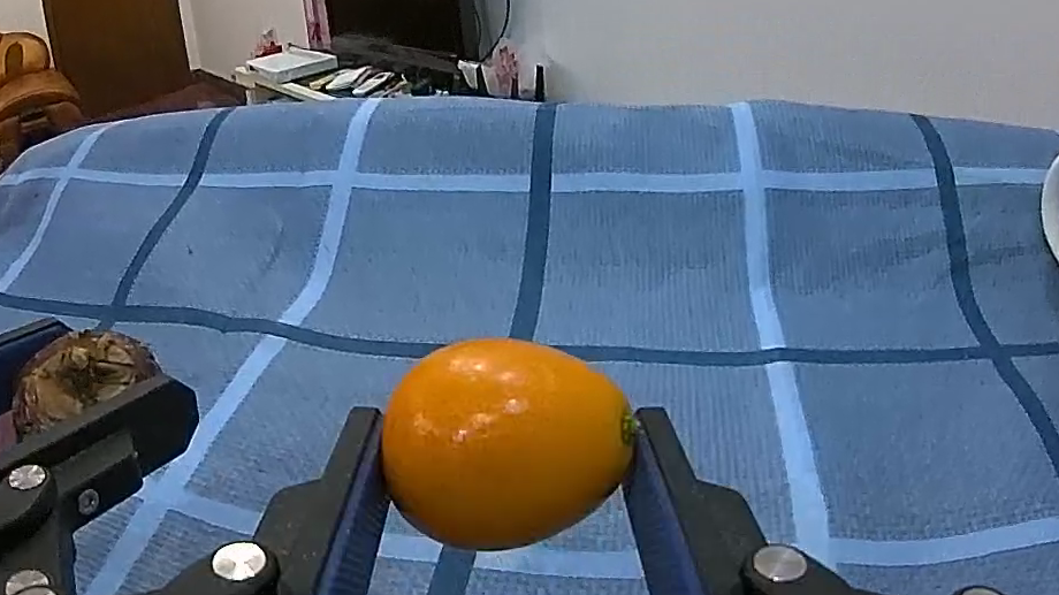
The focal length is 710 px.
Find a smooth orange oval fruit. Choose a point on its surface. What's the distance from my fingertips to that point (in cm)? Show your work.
Where the fingertips would meet: pixel (509, 440), depth ≈ 12.9 cm
Smooth orange oval fruit: pixel (509, 441), depth ≈ 9.9 cm
Forward = object depth - fingertip depth = 9.9 - 12.9 = -3.0 cm
Right of the fingertips ≈ 0.0 cm
Down from the fingertips ≈ -0.8 cm
Straight-line distance = sqrt(forward^2 + right^2 + down^2) = sqrt((-3.0)^2 + 0.0^2 + (-0.8)^2) = 3.1 cm
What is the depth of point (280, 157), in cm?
39.1
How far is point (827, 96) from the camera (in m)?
1.218
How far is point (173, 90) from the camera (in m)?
4.165
